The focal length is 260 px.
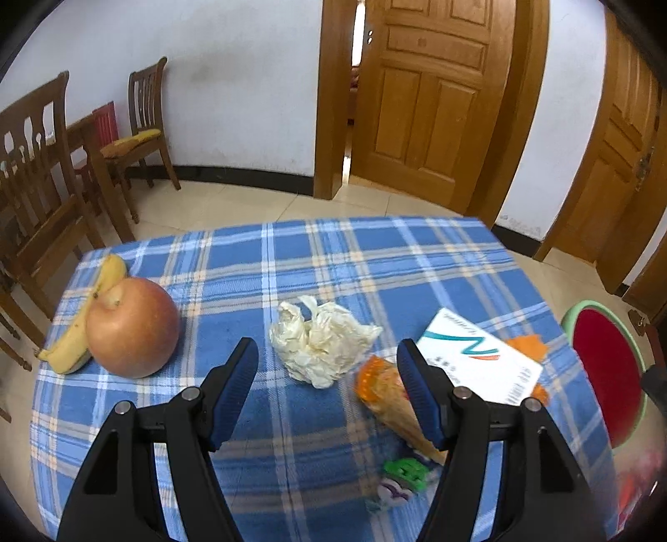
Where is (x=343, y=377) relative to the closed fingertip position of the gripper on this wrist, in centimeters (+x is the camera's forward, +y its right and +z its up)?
(3.2, 0.9, -3.3)

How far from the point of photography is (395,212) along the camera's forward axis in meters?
1.325

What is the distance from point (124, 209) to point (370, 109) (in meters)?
1.624

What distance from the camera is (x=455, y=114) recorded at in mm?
1015

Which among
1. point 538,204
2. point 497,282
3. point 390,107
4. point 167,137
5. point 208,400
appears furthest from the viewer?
point 167,137

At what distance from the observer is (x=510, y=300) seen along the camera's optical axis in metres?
0.218

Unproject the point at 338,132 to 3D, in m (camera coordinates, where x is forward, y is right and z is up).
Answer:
(1.139, 0.039, 0.714)

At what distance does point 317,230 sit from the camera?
0.266 m

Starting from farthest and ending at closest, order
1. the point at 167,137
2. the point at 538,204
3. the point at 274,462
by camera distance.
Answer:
the point at 167,137 → the point at 538,204 → the point at 274,462

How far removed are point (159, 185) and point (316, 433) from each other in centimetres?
197.7

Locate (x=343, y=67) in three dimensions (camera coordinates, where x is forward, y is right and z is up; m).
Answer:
(0.875, 0.058, 0.942)

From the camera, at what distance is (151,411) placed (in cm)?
6.2

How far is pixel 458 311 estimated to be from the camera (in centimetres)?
20.7

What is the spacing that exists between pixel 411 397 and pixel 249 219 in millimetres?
1257

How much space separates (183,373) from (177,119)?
5.476ft

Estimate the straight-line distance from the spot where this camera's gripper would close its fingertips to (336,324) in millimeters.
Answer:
20

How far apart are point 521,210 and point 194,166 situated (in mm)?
1940

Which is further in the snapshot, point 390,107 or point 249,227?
point 390,107

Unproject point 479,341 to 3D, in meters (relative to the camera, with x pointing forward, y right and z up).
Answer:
(0.143, 0.097, -0.043)

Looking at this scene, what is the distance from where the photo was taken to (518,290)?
0.230m

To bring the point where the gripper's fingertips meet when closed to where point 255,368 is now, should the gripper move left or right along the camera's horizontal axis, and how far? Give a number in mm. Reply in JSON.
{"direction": "left", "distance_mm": 35}

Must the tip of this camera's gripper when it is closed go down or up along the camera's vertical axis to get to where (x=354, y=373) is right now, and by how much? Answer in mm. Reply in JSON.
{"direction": "down", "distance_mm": 32}

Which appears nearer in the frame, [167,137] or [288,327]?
[288,327]

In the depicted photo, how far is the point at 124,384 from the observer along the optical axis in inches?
5.25

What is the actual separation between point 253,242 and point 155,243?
0.121m

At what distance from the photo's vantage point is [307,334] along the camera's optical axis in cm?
14.4

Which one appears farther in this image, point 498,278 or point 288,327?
point 498,278
